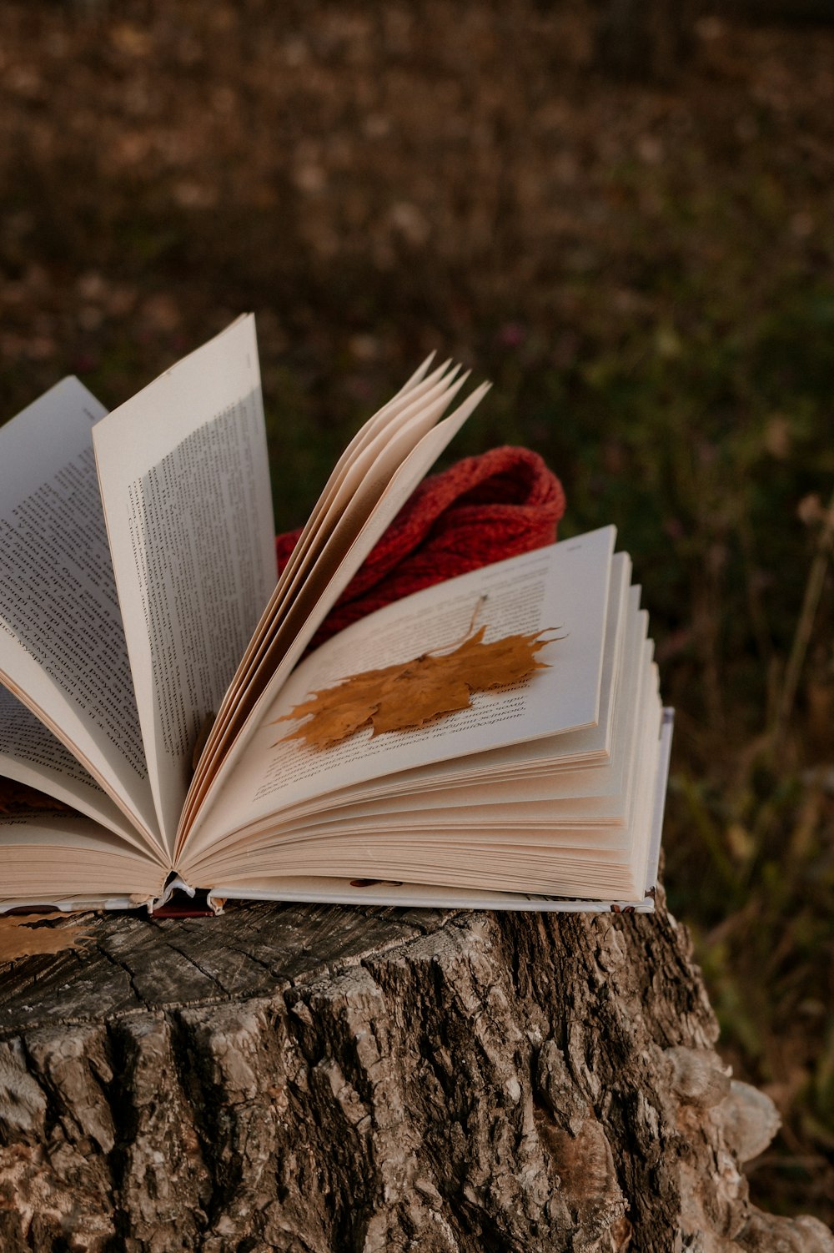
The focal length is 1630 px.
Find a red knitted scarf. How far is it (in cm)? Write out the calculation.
Location: (451, 530)
Endpoints: (311, 643), (554, 475)
Size in the image = sqrt((554 - 311)^2 + (643 - 475)^2) = 295 px
Physical size ≈ 10.1 cm
Depth = focal length * physical size / size in the image = 1630 * 10.1 / 295 = 55.8 cm
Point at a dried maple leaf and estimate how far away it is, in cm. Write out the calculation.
Location: (416, 689)
Endpoints: (283, 737), (546, 641)
Size in the image = sqrt((546 - 283)^2 + (737 - 641)^2) = 280 px
Physical size ≈ 7.9 cm
Depth = focal length * physical size / size in the image = 1630 * 7.9 / 280 = 46.0 cm
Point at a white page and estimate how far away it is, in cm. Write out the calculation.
Location: (188, 543)
Endpoints: (169, 843), (207, 344)
Size in the image = sqrt((207 - 169)^2 + (843 - 344)^2) = 500 px
Physical size ≈ 14.2 cm
Depth = focal length * physical size / size in the image = 1630 * 14.2 / 500 = 46.3 cm
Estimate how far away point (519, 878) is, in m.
0.428
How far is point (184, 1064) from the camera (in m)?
0.415
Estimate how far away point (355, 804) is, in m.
0.432
